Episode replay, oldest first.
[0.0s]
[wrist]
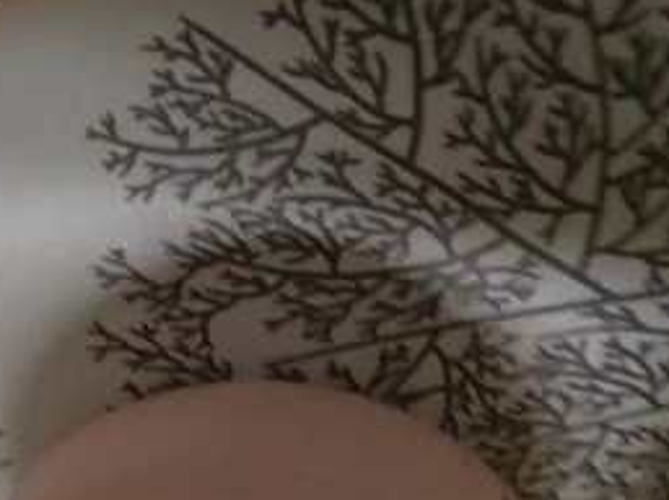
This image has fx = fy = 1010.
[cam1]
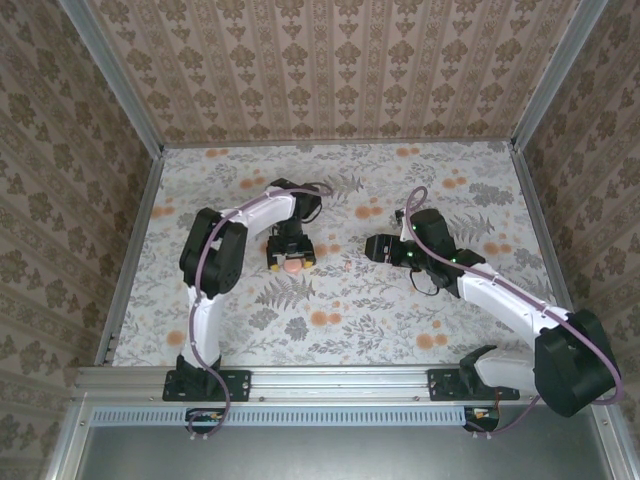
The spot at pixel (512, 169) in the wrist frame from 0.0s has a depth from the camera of 7.4 centimetres.
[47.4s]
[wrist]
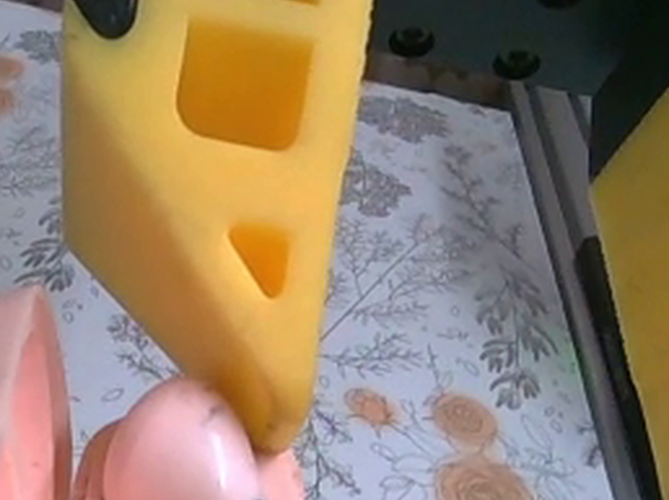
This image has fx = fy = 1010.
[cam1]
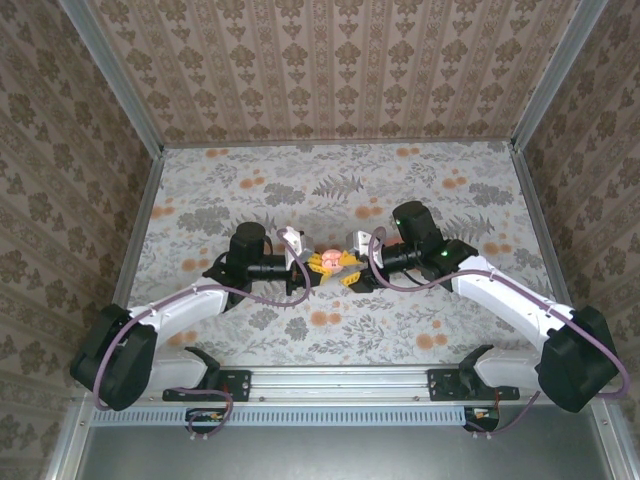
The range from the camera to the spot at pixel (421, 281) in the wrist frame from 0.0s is 7.8 centimetres.
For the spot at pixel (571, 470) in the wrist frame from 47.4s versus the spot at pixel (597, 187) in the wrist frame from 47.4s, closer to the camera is the spot at pixel (597, 187) in the wrist frame from 47.4s.
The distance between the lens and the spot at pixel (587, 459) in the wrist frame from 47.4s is 41.0 centimetres.
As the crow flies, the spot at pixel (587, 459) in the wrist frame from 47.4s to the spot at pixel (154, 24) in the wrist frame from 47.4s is 35.9 centimetres.
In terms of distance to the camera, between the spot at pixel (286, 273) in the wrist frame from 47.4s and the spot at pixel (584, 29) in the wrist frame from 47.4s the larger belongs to the spot at pixel (584, 29) in the wrist frame from 47.4s.
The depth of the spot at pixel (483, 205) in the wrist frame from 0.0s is 7.5 centimetres.
